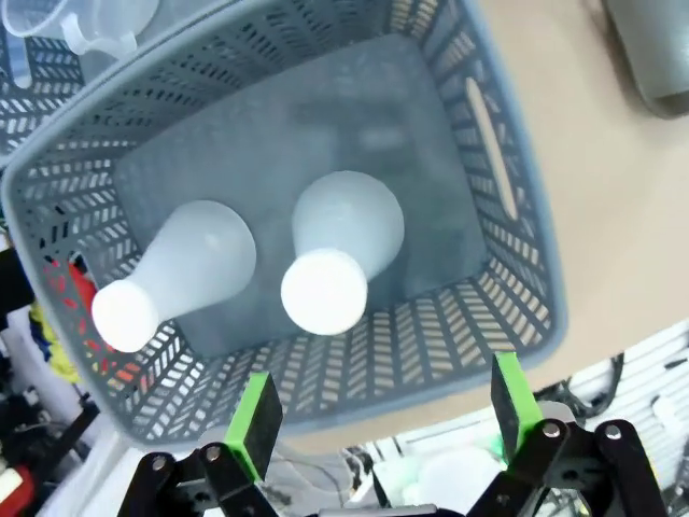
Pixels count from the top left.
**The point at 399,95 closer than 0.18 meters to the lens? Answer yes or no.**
no

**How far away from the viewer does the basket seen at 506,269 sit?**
around 0.258 meters

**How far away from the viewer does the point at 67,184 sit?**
around 0.245 meters

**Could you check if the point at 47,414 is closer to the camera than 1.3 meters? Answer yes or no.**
no

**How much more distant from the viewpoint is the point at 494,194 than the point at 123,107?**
around 0.040 meters

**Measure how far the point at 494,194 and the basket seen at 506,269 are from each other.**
around 0.056 meters

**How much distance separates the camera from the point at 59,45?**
around 0.245 meters

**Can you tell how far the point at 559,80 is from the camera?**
around 0.258 meters

